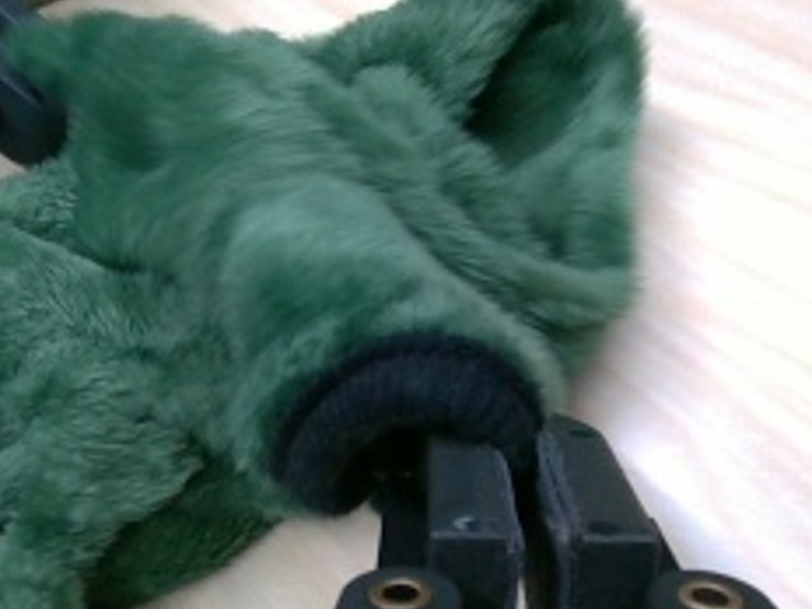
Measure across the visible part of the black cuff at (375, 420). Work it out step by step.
True span ≈ 3.2 cm
Edge pixels: (274, 457), (511, 371)
Apparent span = sqrt((511 - 274)^2 + (457 - 371)^2) = 252 px
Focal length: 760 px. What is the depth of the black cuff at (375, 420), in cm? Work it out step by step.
Depth = focal length * true span / apparent span = 760 * 3.2 / 252 = 9.7 cm
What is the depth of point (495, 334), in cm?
10.3
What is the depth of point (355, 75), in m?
0.187
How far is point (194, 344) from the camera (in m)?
0.124
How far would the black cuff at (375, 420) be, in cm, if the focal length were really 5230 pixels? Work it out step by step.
Depth = focal length * true span / apparent span = 5230 * 3.2 / 252 = 66.4 cm
